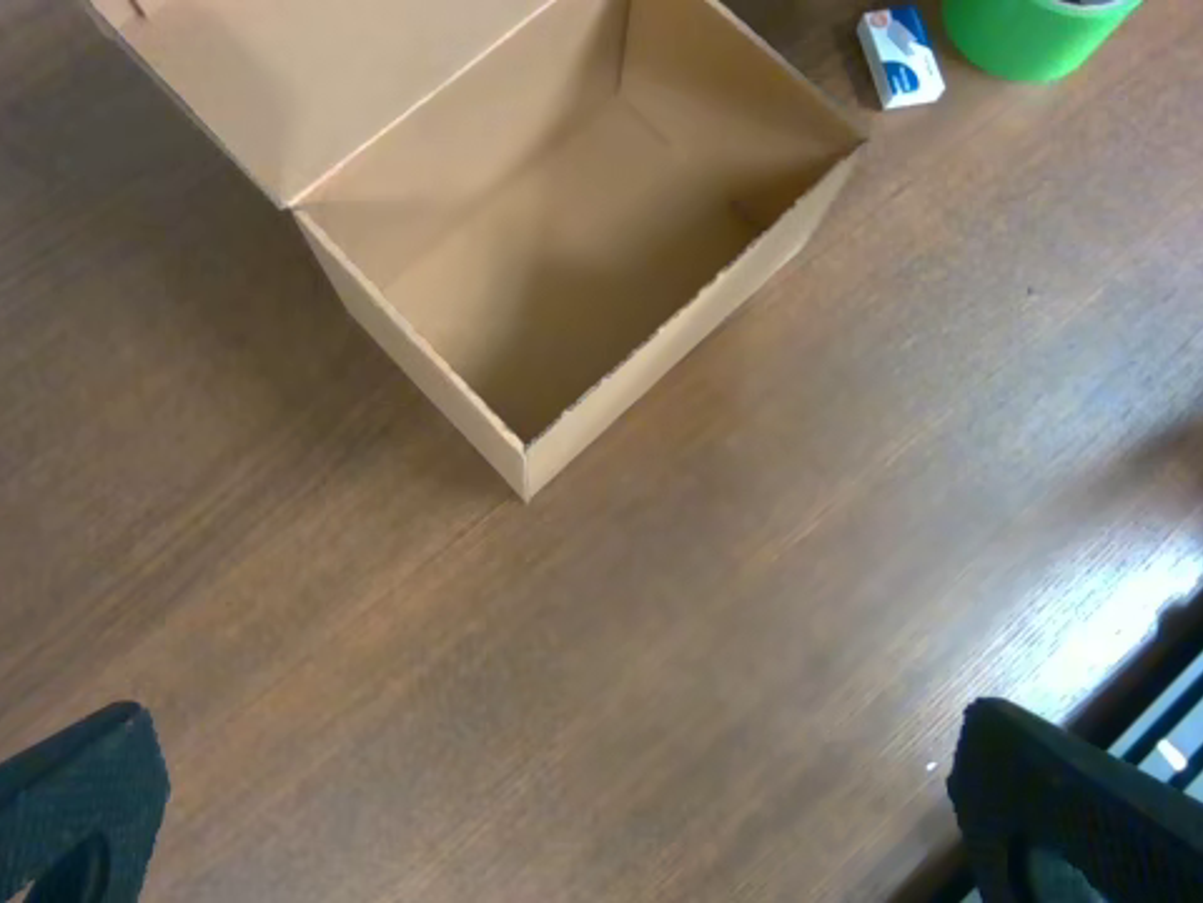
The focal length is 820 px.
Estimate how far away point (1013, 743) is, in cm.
8.4
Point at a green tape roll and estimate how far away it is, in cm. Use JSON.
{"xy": [1026, 38], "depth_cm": 42.0}
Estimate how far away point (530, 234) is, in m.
0.421
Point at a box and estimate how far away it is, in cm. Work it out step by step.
Pixel: (908, 79)
Edge pixels: (870, 66), (930, 47)
Span in pixels = √((930 - 870)² + (66 - 47)²) = 63 px
Real span ≈ 3.4 cm
Depth = focal length · real span / span in pixels = 820 · 3.4 / 63 = 44.3 cm
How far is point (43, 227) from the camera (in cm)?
41.4
